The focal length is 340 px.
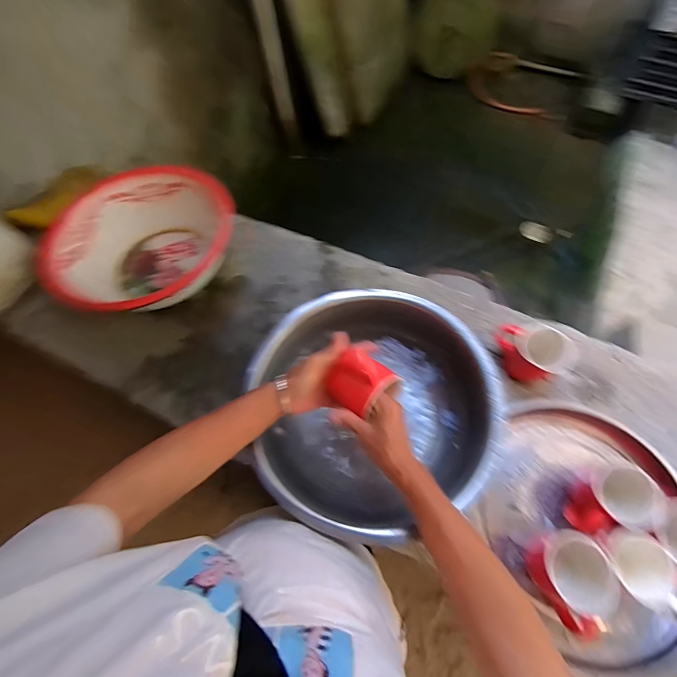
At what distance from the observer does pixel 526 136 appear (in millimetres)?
1960

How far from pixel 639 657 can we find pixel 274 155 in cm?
188.2

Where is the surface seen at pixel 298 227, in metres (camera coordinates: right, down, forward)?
(-0.226, -0.620, 1.895)

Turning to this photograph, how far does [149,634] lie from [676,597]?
0.567 meters

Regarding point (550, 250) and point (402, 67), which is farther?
point (402, 67)

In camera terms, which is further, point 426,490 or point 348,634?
point 426,490

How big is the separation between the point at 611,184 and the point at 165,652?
7.947ft

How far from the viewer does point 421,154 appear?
2.021m

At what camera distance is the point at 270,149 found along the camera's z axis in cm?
158.6

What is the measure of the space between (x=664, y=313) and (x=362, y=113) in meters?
1.774

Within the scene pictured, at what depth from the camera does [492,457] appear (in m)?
0.444

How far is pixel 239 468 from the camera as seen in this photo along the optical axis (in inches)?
20.60

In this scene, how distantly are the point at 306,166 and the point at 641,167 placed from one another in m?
1.723

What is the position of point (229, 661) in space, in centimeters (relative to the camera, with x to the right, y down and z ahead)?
(-6.5, 19.3, 20.2)

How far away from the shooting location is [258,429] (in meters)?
0.427

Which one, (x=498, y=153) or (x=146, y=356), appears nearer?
(x=146, y=356)

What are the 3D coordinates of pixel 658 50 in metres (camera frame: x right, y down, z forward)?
(1.645, -1.483, 1.743)

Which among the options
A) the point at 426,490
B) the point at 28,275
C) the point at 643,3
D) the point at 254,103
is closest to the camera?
the point at 426,490

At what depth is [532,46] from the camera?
1.943m

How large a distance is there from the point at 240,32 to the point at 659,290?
73.25 inches

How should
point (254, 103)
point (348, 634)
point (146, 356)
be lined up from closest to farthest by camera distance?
point (348, 634) < point (146, 356) < point (254, 103)

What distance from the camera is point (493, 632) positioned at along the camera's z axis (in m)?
0.296

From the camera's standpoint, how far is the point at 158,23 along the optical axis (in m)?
0.956
